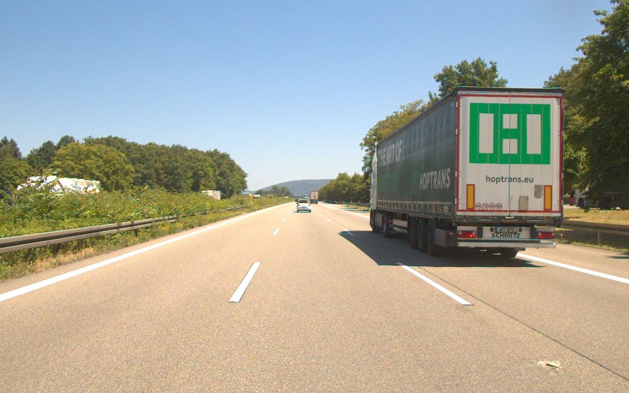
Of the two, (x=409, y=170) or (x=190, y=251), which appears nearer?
(x=190, y=251)

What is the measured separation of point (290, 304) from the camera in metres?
9.16

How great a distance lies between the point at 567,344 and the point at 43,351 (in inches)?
215

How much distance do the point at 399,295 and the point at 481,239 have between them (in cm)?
421

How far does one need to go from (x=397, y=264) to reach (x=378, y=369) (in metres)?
9.40

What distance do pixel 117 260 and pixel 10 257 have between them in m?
3.04

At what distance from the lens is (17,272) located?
1257 centimetres

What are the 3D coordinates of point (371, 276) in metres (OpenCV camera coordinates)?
(1.15, 1.54, 12.58)

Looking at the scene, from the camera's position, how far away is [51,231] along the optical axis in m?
15.8

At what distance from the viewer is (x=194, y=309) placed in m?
8.84

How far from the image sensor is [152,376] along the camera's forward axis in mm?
5444

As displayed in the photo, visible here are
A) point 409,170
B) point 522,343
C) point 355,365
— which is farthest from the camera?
point 409,170

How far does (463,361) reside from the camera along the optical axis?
5.97 meters

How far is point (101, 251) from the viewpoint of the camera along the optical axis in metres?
18.6

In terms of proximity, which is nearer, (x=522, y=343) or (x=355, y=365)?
(x=355, y=365)

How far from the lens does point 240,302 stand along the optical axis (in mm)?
9316

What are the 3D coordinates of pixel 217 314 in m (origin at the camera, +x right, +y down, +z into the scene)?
(-1.31, 1.52, 8.43)

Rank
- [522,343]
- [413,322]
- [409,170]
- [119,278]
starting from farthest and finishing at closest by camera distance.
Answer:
1. [409,170]
2. [119,278]
3. [413,322]
4. [522,343]

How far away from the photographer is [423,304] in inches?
367

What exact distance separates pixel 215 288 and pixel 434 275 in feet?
15.3

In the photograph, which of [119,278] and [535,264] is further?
[535,264]

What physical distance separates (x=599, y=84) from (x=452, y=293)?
2328 cm

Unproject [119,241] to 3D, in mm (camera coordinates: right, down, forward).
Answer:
(-6526, 1423, 20918)
